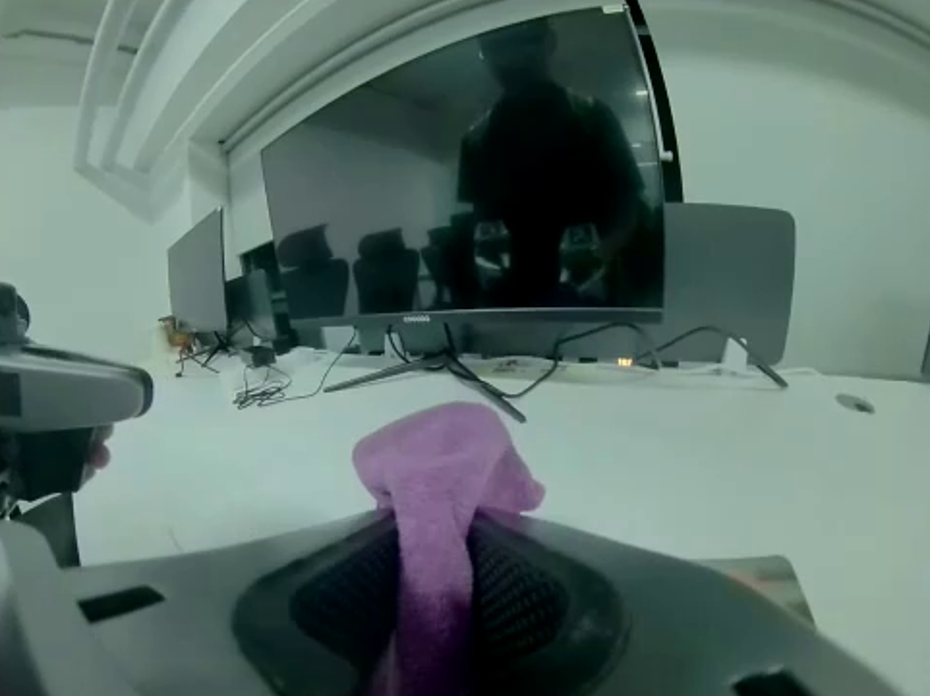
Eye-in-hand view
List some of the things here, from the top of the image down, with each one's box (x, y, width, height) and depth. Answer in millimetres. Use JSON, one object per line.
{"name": "black computer monitor", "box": [263, 8, 402, 319], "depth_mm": 288}
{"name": "black computer monitor", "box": [168, 209, 60, 125], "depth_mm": 764}
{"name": "black computer monitor", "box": [226, 269, 52, 75], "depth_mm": 789}
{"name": "black cable", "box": [234, 365, 58, 45], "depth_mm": 482}

